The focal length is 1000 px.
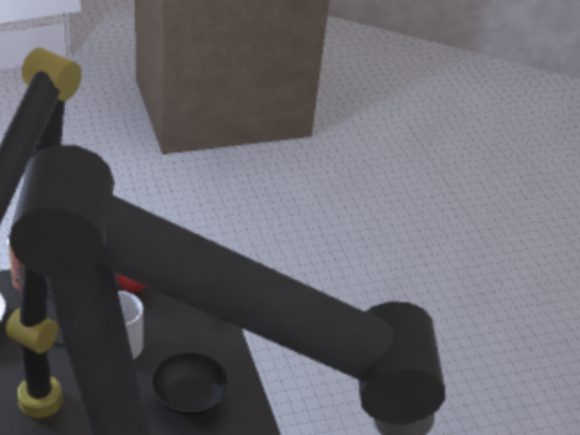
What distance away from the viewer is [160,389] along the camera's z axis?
1751 mm

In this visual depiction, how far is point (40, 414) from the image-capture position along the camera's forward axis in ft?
5.52

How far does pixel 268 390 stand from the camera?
257.4 centimetres

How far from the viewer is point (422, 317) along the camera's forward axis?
1.12 m

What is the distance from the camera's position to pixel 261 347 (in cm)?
268.5

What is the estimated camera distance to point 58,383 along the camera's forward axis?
1712mm

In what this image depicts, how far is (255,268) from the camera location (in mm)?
1033
